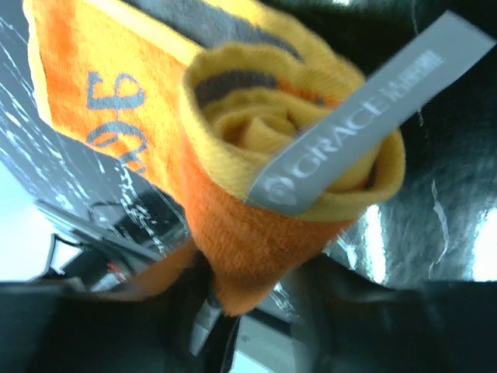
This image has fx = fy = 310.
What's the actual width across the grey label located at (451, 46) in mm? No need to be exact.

Around 11 millimeters.

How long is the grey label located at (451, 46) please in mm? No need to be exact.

Around 62 millimeters.

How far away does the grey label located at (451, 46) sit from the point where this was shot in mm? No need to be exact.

Around 66 millimeters.

